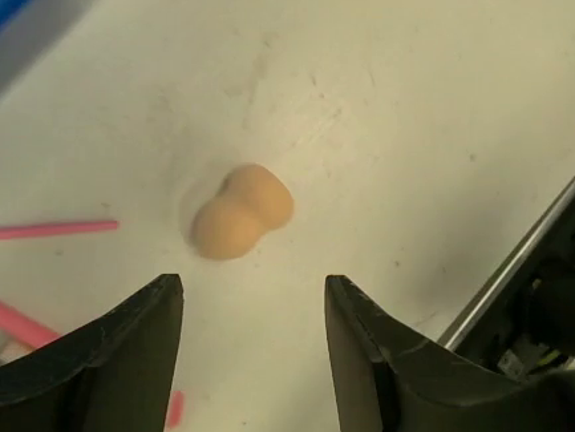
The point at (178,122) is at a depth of 268mm.
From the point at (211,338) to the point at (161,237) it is 69mm.
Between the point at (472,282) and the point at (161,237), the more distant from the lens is the point at (472,282).
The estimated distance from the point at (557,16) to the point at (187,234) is 293mm.
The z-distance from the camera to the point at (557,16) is 364mm.
